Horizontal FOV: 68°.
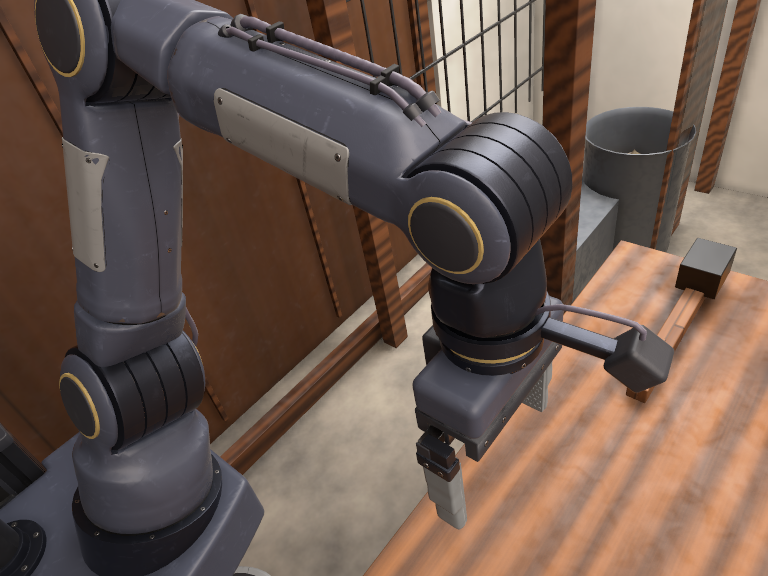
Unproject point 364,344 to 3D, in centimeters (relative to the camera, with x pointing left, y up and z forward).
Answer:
(6.9, -19.9, 199.4)

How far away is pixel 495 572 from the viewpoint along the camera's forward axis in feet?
2.14

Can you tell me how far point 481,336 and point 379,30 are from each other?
1.72 m

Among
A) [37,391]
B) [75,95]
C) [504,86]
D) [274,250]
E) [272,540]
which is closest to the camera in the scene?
[75,95]

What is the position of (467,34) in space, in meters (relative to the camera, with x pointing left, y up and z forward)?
(-0.320, 0.971, 2.168)

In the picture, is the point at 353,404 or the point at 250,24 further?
the point at 353,404

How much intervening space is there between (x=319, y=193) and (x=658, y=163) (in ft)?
3.65

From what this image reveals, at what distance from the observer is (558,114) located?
1067mm

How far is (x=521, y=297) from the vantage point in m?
0.31

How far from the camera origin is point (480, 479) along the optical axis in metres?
0.74

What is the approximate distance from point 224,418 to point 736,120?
7.297ft

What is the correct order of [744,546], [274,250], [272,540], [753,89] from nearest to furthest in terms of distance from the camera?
[744,546], [272,540], [274,250], [753,89]

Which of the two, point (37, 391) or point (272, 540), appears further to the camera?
point (272, 540)

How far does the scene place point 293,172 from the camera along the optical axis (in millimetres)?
323

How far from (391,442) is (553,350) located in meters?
1.41

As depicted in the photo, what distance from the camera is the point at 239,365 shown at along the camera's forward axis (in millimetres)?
1810

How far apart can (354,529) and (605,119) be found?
165.7 cm

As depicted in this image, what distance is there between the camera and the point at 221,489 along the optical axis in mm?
664

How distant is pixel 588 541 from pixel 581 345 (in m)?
0.46

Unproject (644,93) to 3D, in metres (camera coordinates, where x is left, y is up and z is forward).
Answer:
(-1.103, 0.823, 2.396)

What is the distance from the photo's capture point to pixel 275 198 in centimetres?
169.7

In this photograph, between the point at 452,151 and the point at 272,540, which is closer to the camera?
the point at 452,151

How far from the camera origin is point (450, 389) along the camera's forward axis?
328mm
